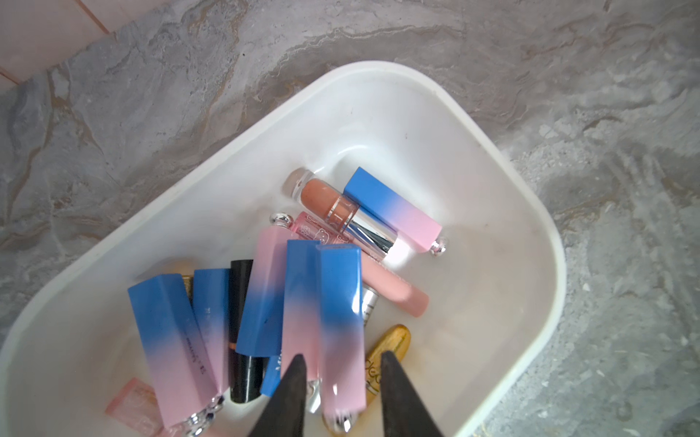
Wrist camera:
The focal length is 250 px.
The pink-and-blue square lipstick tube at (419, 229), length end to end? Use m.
About 0.084m
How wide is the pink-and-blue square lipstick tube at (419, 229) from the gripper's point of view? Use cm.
About 2.1cm
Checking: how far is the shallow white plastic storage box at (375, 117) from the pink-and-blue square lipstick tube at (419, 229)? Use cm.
About 7.6cm
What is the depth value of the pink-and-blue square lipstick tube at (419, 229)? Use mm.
About 166mm
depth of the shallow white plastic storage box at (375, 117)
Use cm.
About 16.2cm
